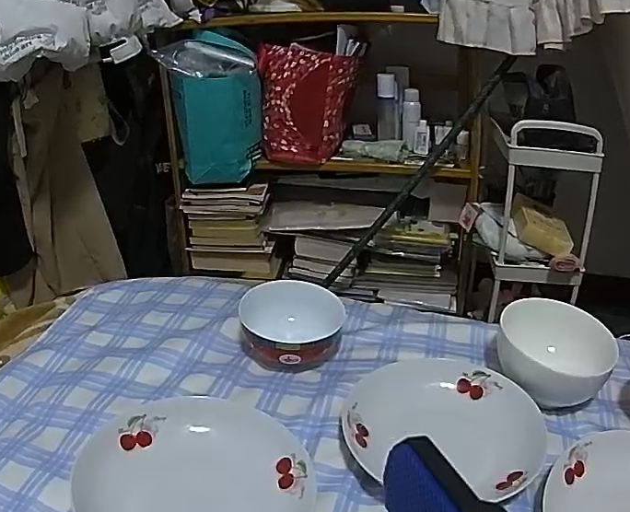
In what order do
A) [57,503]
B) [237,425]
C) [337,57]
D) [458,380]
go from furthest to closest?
[337,57], [458,380], [237,425], [57,503]

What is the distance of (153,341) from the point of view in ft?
1.984

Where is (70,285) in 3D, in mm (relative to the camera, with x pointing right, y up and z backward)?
(-593, -72, -1291)

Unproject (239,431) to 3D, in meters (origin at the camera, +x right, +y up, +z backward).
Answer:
(-0.061, -0.153, -0.478)

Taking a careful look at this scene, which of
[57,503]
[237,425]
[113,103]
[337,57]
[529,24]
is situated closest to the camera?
[57,503]

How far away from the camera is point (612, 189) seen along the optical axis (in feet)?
4.690

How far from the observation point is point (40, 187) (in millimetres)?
1165

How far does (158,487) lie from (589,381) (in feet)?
1.307

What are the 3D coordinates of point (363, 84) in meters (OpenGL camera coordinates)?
(0.128, 0.396, -1.292)

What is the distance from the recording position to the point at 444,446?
0.478 metres

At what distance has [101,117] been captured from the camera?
3.956 feet

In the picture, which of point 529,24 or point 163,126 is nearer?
point 529,24

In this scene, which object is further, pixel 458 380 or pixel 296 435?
pixel 458 380

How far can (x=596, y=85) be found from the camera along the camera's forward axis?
1.311 metres

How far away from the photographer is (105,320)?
2.162 ft

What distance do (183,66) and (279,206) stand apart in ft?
1.325

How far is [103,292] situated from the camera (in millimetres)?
735

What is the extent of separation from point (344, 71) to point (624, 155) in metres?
0.836

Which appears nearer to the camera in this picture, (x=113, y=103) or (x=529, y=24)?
(x=529, y=24)

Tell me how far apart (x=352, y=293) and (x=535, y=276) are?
0.452 metres

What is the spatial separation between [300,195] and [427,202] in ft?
0.992

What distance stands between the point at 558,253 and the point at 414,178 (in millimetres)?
334

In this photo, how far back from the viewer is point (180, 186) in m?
1.268
